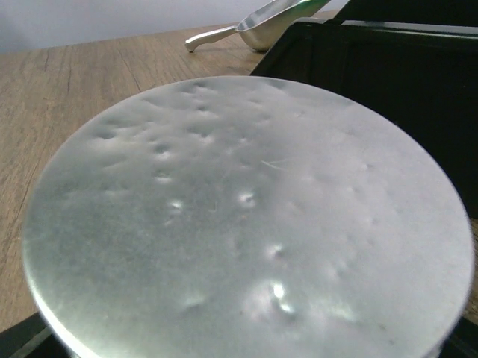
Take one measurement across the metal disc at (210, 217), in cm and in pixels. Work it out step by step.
True span ≈ 8.7 cm
Edges: (26, 217), (466, 217)
Apparent span = 466 - 26 = 440 px
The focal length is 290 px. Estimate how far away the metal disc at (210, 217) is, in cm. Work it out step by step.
Distance = focal length * true span / apparent span = 290 * 8.7 / 440 = 5.7 cm
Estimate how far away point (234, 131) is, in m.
0.074
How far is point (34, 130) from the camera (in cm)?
22.4
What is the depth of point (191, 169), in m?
0.065
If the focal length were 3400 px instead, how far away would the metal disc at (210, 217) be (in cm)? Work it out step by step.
Distance = focal length * true span / apparent span = 3400 * 8.7 / 440 = 67.2 cm
